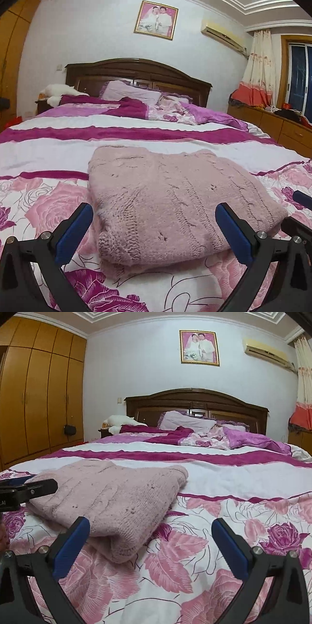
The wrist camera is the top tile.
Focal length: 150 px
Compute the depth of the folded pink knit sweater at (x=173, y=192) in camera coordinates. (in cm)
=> 13.8cm
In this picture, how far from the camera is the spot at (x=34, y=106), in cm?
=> 153.8cm
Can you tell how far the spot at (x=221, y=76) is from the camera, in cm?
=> 203.6cm
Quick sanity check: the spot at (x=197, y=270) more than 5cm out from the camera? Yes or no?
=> yes
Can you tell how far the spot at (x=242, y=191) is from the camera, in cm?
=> 15.7cm
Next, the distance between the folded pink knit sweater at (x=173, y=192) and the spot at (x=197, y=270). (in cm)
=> 8.1cm
